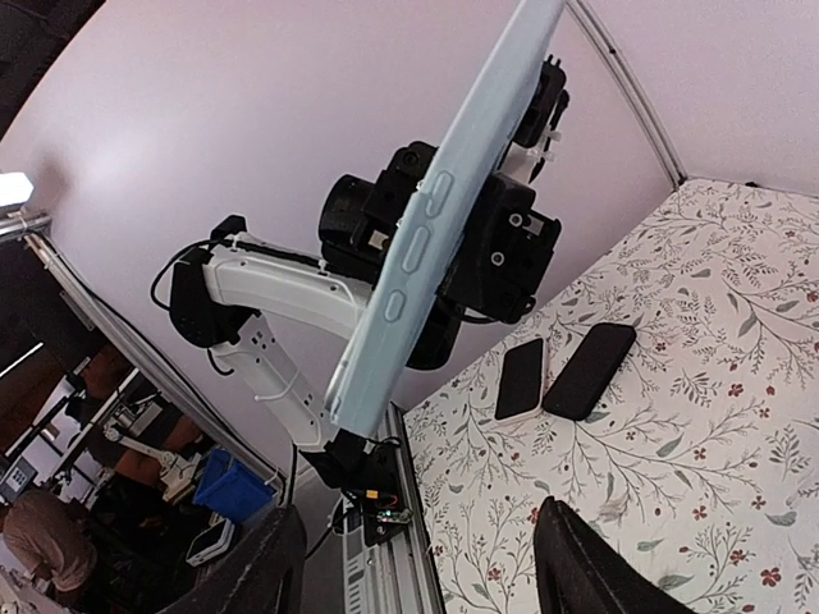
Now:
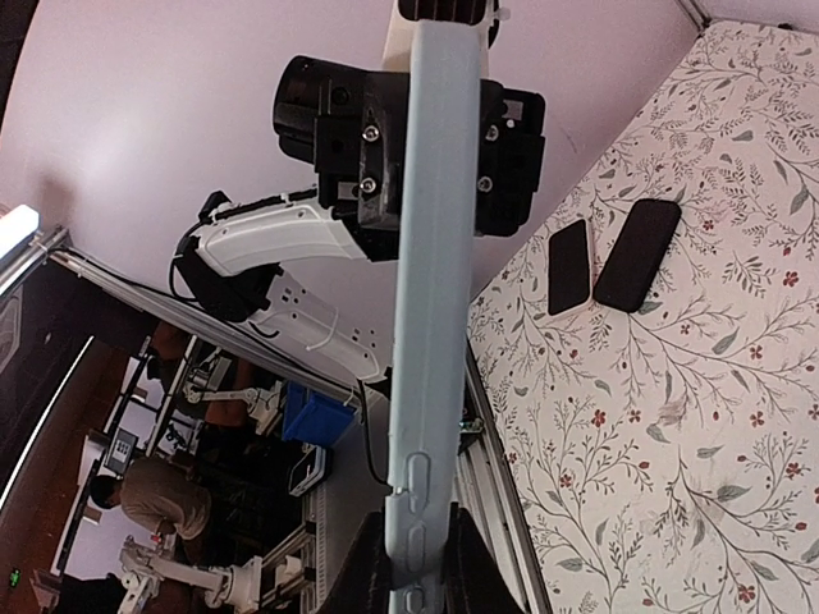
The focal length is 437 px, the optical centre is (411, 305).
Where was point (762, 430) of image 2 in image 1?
[704, 522]
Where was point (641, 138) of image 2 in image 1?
[607, 273]
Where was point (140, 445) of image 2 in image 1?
[36, 481]
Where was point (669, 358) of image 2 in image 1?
[613, 461]
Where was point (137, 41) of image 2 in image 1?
[182, 66]
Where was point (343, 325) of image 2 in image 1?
[300, 386]
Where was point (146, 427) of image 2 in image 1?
[47, 466]
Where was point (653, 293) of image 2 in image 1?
[601, 404]
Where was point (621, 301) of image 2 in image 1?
[569, 410]
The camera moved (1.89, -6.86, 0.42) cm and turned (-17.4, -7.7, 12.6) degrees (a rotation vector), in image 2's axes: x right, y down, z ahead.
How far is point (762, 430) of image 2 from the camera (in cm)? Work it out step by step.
Match in image 1: (704, 522)
Lens distortion: too large to triangulate
Estimated depth: about 27.4 cm
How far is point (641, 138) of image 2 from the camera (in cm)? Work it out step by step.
Match in image 1: (607, 273)
Lens distortion: too large to triangulate
Estimated depth: about 55.9 cm
